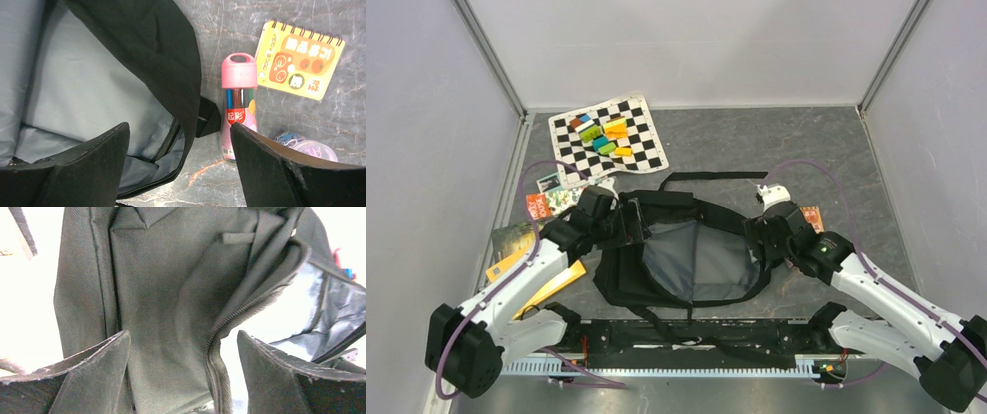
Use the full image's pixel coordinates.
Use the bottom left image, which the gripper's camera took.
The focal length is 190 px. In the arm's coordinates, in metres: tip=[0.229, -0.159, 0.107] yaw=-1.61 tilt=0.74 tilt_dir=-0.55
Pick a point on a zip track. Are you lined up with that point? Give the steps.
Zip track: at (224, 324)
Spot straight below the gripper: (166, 320)
Error right in the picture ≈ 0.024 m
Error up in the picture ≈ 0.012 m (measured parallel to the ground, though from here the point appears below the landing spot)
Picture right, in the arm's axes = (cos(yaw), sin(yaw)) = (cos(-1.61), sin(-1.61)) = (-0.039, -0.999)
Picture up, in the arm's axes = (-sin(yaw), cos(yaw)) = (0.999, -0.039)
Move = error right × picture right + error up × picture up = 0.024 × (-0.039, -0.999) + 0.012 × (0.999, -0.039) = (0.011, -0.024) m
New position = tip + move = (0.229, -0.159) + (0.011, -0.024) = (0.240, -0.183) m
Length of the move = √(0.011² + (-0.024)²) = 0.026 m
Lined up (within 0.02 m)? 0.026 ≥ 0.02, so no
